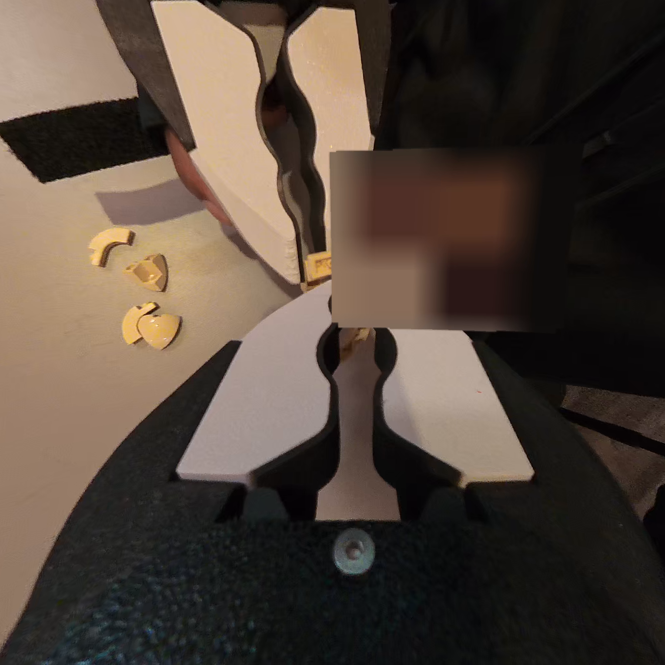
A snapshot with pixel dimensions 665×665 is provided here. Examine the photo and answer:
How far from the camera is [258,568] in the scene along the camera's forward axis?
0.050 meters

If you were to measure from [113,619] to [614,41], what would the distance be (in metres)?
0.288

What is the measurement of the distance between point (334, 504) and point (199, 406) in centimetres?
21.9

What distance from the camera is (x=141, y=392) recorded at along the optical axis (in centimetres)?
22.3

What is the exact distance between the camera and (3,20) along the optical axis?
0.185 meters

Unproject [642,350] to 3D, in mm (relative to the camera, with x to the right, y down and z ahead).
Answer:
(214, 12, 225)

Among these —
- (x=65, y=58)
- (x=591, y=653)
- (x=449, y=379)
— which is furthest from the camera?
(x=65, y=58)

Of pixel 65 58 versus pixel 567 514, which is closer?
pixel 567 514

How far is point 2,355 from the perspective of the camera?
0.202m

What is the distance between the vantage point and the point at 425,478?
0.218 ft

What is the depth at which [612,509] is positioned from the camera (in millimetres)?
56

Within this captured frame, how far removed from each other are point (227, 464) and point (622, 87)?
267 millimetres

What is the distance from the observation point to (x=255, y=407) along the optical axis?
78 mm

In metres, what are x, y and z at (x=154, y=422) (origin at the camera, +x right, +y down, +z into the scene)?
(-0.036, 0.018, 0.076)

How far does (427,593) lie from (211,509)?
3.6 cm

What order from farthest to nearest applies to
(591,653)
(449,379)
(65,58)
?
(65,58) → (449,379) → (591,653)

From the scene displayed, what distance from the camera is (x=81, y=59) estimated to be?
19.6cm

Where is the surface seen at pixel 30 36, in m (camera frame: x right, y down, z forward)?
(-0.157, -0.157, 0.189)

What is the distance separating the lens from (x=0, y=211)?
0.195 meters

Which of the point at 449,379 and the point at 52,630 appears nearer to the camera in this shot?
the point at 52,630

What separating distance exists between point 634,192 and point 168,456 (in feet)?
0.870

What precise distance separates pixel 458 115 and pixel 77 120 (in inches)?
9.57
